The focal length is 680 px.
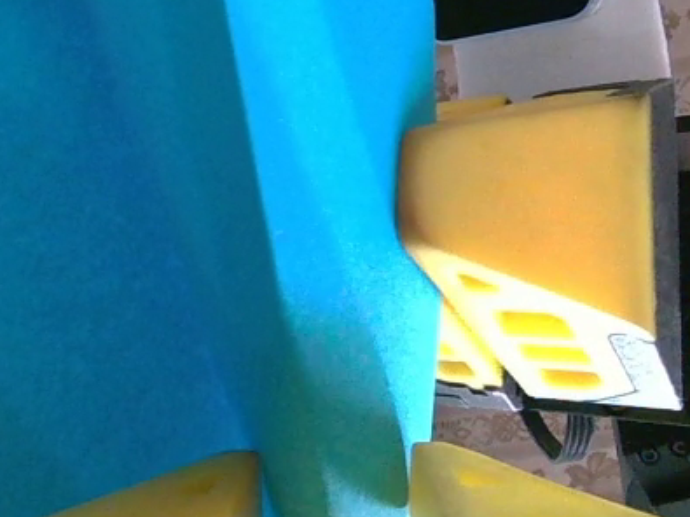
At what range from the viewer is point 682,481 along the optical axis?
8.59 inches

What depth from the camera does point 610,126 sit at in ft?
0.290

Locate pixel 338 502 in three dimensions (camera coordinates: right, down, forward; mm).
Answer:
(-1, 28, 78)

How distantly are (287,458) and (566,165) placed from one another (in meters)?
0.050

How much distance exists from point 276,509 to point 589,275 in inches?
1.88

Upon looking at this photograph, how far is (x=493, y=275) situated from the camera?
0.278 ft

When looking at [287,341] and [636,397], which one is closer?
[287,341]

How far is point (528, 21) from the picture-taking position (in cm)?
15.5

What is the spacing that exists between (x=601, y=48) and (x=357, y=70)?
4.26 inches

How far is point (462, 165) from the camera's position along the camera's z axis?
0.084m

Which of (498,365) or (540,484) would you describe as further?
(498,365)

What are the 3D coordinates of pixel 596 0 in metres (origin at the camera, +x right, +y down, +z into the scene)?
(0.056, -0.057, 0.149)

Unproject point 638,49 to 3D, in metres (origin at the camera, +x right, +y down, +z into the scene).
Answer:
(0.068, -0.049, 0.158)

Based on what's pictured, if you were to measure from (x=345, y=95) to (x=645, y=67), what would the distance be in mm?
117

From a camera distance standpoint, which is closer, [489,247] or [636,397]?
[489,247]

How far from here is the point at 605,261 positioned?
0.286 feet

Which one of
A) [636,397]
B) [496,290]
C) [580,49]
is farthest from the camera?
[580,49]

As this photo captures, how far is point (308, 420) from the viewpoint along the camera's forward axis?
0.240 ft

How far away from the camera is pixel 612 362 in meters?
0.100

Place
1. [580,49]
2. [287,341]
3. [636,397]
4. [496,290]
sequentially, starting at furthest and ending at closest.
[580,49]
[636,397]
[496,290]
[287,341]

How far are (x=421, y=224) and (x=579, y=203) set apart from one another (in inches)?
0.83

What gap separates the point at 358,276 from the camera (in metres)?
0.075
